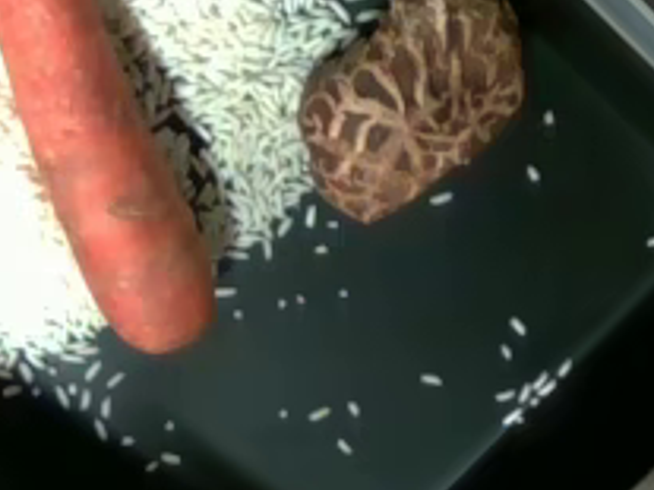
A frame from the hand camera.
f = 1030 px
Query: Looking at this photo, what's the depth of pixel [86, 61]?
Result: 223 mm
Query: Looking at this photo, what's the depth of pixel [156, 289]?
Result: 239 mm
Query: Looking at this photo, what's the depth of pixel [169, 267]?
Result: 238 mm
